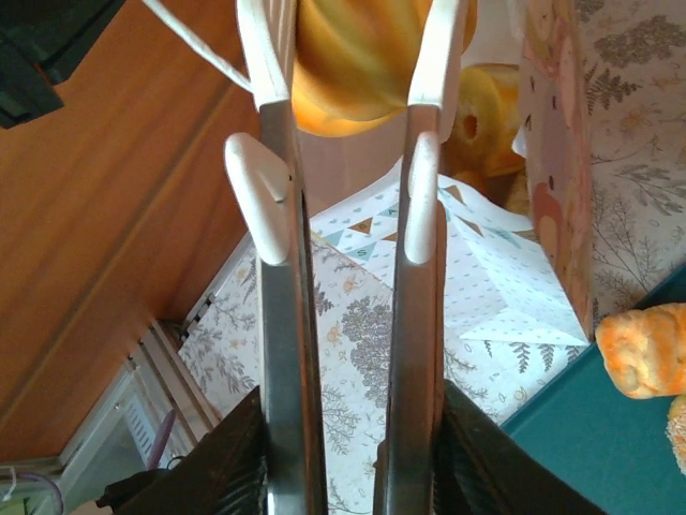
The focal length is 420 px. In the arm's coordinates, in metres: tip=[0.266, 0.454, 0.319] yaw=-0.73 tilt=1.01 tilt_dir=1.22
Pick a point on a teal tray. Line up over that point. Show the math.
Teal tray: at (601, 440)
Where the gripper would land: (353, 401)
Error right in the picture ≈ 0.039 m
Error up in the picture ≈ -0.003 m
Picture right, in the arm's axes = (cos(yaw), sin(yaw)) = (cos(-0.73), sin(-0.73)) = (0.745, -0.667)
Picture up, in the arm's axes = (-sin(yaw), cos(yaw)) = (0.667, 0.745)
Move = error right * picture right + error up * picture up = 0.039 * (0.745, -0.667) + (-0.003) * (0.667, 0.745) = (0.027, -0.028) m
Goal = tip + move = (0.266, 0.454) + (0.027, -0.028) = (0.293, 0.426) m
Length of the move = sqrt(0.027^2 + (-0.028)^2) = 0.039 m
Lined up before the move (within 0.02 m)? 0.039 >= 0.02, so no
